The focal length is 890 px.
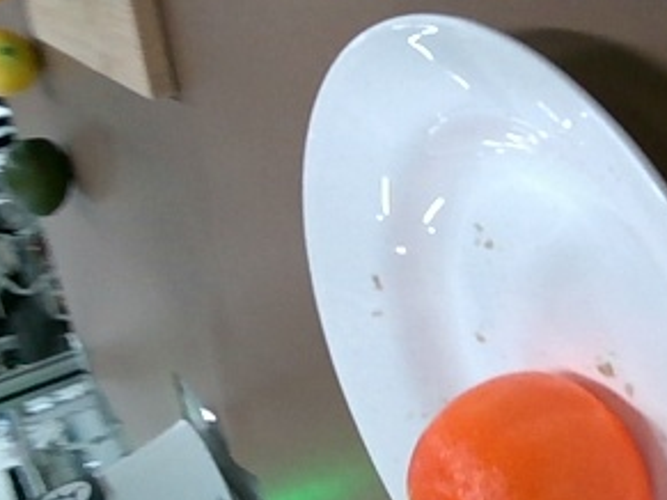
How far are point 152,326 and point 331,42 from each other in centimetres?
54.1

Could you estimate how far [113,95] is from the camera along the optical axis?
0.70 meters

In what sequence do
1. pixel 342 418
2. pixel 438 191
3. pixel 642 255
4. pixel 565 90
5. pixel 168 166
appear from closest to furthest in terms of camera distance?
pixel 565 90
pixel 642 255
pixel 438 191
pixel 342 418
pixel 168 166

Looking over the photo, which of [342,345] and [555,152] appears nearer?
[555,152]

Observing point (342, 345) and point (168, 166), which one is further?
point (168, 166)

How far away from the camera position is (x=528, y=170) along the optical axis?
244mm

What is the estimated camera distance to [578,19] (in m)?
0.22

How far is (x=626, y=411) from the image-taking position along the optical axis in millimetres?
235

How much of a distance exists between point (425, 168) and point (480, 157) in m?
0.03

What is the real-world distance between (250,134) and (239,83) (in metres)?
0.03

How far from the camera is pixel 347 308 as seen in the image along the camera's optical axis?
34.6 centimetres

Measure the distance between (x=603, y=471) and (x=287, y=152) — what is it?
24.9 centimetres

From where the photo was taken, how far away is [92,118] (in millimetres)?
784

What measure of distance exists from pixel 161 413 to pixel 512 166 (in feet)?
2.46

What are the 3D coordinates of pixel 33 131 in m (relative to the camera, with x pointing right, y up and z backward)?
(-0.349, 0.141, -1.113)

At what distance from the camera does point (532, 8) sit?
237 millimetres

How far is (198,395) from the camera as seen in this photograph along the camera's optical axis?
2.533ft

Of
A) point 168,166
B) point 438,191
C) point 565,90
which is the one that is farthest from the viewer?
point 168,166

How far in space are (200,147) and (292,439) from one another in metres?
0.19

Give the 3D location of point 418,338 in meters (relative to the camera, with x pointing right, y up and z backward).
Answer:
(0.032, -0.032, -0.326)

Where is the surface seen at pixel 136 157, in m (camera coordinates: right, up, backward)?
(-0.145, 0.071, -0.697)

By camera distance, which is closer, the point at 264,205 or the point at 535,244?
the point at 535,244

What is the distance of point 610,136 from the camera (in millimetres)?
164
